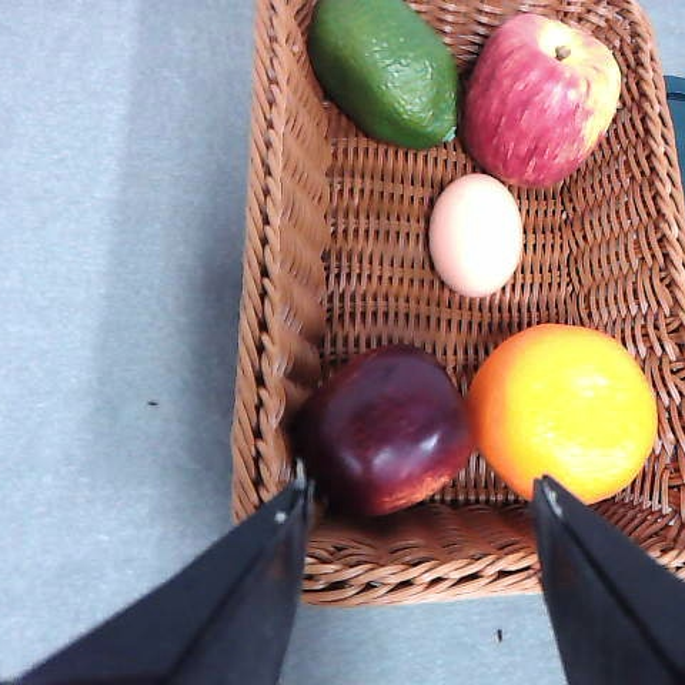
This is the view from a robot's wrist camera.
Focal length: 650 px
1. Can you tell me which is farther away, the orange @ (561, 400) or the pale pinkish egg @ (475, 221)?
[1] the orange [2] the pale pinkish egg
2
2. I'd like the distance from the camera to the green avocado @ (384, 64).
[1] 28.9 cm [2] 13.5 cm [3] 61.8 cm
1
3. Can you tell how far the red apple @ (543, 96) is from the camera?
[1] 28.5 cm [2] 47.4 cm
1
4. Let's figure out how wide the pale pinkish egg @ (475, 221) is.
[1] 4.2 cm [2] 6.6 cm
1
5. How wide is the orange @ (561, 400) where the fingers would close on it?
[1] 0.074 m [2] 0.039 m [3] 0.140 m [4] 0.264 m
1
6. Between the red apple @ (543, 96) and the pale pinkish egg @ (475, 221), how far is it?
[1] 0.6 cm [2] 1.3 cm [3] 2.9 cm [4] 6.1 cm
4
